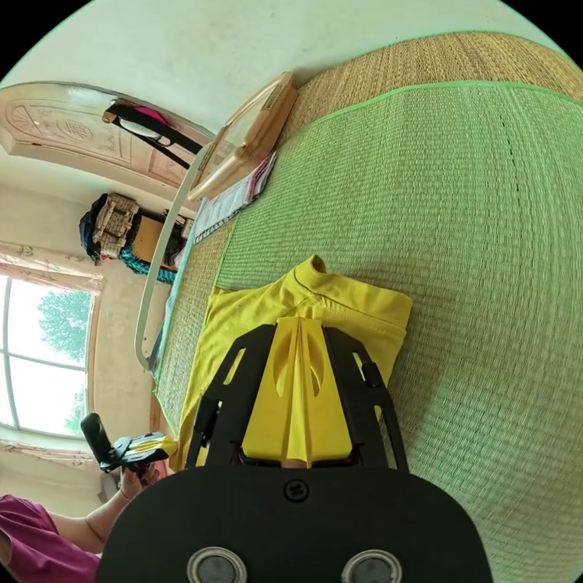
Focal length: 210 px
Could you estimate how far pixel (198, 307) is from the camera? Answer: Around 482mm.
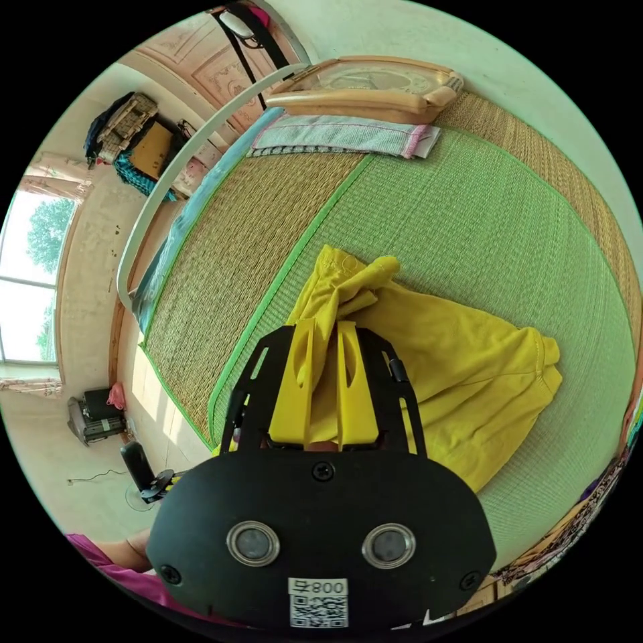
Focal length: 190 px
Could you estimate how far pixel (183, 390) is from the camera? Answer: Around 295mm.
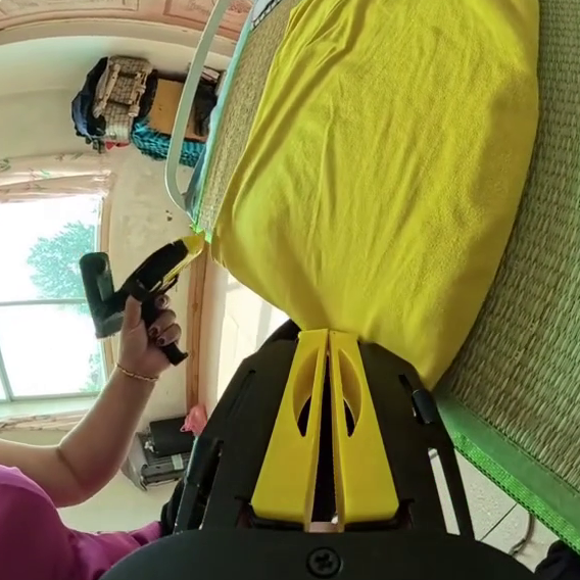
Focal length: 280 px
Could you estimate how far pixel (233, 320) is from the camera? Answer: Around 2269mm.
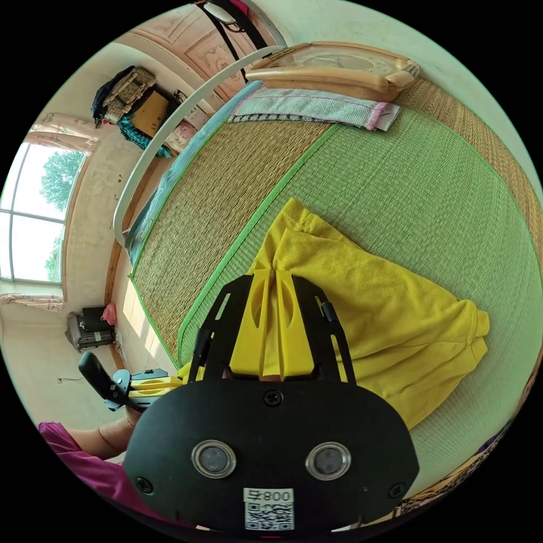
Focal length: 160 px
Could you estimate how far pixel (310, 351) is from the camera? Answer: Around 65mm.
